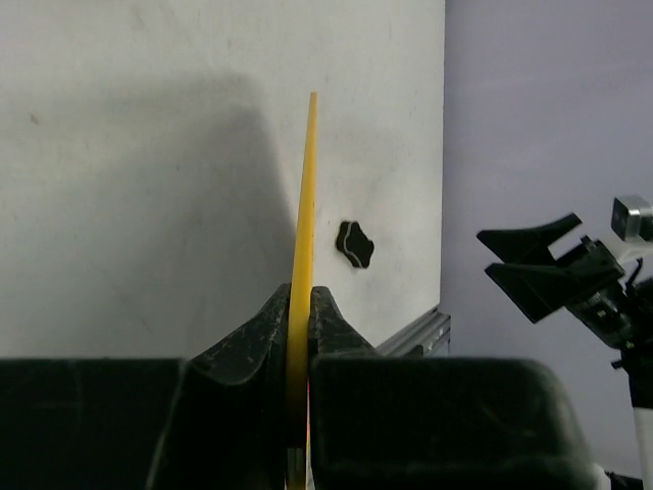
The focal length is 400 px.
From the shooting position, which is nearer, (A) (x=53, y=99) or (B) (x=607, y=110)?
(A) (x=53, y=99)

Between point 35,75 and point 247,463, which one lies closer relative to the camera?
point 247,463

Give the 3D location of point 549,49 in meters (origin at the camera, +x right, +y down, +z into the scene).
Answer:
(0.440, -0.380, 0.756)

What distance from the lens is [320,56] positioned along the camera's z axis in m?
0.444

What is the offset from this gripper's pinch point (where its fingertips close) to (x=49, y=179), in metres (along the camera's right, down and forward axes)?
(-0.147, -0.056, 0.075)

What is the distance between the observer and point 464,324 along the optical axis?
0.908 metres

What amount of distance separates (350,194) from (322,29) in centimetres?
19.4

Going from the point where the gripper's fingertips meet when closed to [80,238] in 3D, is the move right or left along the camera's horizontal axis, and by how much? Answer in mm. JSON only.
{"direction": "left", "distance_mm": 139}

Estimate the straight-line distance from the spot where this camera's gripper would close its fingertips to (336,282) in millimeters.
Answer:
353

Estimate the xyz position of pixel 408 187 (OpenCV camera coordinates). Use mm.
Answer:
(154, -106, 689)

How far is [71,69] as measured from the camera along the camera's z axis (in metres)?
0.231

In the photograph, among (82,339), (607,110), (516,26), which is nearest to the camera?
(82,339)

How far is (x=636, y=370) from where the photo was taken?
1.492 feet

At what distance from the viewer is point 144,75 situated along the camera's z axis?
269 millimetres

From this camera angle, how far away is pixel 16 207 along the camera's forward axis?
8.36 inches

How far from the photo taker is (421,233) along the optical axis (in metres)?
0.760

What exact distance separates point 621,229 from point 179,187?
456mm

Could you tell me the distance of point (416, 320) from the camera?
77.7cm

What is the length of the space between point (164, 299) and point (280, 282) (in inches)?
5.30

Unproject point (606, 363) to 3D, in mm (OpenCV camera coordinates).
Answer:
(554, 221, 762)

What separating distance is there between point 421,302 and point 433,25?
0.530 metres

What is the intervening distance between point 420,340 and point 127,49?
26.81 inches

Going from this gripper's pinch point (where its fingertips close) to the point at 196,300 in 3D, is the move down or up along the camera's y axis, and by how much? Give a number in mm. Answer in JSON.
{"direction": "down", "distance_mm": 24}

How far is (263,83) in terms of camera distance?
1.212ft

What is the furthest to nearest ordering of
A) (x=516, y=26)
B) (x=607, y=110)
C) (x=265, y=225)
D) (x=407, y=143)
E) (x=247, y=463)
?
(x=516, y=26) → (x=607, y=110) → (x=407, y=143) → (x=265, y=225) → (x=247, y=463)

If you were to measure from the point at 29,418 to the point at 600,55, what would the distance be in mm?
942
